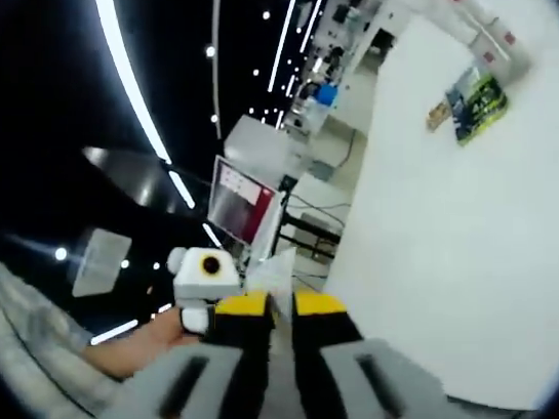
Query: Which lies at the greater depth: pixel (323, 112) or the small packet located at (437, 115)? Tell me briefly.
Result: That's pixel (323, 112).
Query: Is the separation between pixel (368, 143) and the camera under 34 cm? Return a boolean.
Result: False
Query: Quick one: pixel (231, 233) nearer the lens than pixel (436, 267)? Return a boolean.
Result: False
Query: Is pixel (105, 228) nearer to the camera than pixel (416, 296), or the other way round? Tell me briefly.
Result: Pixel (416, 296) sits closer.
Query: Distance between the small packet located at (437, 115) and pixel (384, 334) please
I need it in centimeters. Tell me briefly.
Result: They're about 38.9 cm apart.
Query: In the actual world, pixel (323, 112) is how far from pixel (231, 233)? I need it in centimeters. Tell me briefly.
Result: My estimate is 279.1 cm.
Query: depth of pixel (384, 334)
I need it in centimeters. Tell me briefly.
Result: Pixel (384, 334) sits about 22.9 cm away.
